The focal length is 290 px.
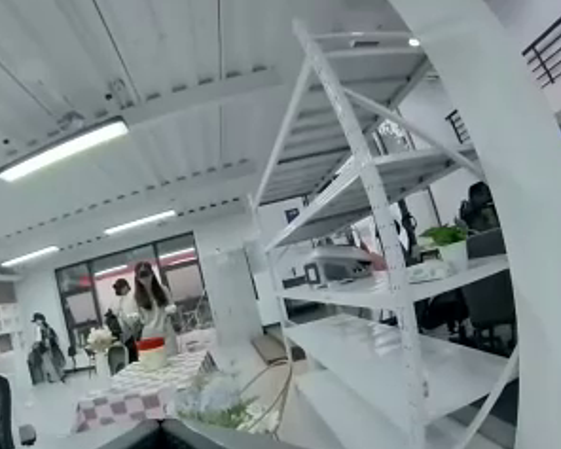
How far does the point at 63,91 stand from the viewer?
169.7 cm

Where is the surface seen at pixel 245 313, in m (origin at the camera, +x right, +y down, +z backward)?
(-0.581, 1.616, -5.137)

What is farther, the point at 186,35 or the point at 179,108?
the point at 179,108

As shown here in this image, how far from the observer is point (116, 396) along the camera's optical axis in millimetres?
1034

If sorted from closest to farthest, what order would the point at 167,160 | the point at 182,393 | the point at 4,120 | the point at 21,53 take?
the point at 182,393
the point at 21,53
the point at 4,120
the point at 167,160

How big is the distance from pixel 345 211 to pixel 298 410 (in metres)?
1.708

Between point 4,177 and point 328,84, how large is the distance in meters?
2.401

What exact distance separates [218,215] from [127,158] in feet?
7.624

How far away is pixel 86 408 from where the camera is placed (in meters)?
0.986

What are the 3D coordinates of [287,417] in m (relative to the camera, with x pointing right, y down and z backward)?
(0.162, 1.582, -2.162)

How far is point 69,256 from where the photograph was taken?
374.0cm

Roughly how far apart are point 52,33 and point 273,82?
5.805 ft

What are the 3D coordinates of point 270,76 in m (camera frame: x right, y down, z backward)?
(-0.027, -1.297, -2.547)

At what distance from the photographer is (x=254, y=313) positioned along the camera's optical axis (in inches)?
204.52

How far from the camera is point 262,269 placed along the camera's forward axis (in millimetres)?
5398

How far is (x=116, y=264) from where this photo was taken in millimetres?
4025

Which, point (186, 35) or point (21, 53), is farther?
point (186, 35)

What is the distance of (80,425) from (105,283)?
134.98 inches

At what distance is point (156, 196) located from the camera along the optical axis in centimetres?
401.3

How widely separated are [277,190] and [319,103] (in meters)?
1.193

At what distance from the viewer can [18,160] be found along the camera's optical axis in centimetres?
161.8

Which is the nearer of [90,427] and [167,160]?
[90,427]

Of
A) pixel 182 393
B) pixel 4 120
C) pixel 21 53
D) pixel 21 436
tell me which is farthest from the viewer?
pixel 4 120
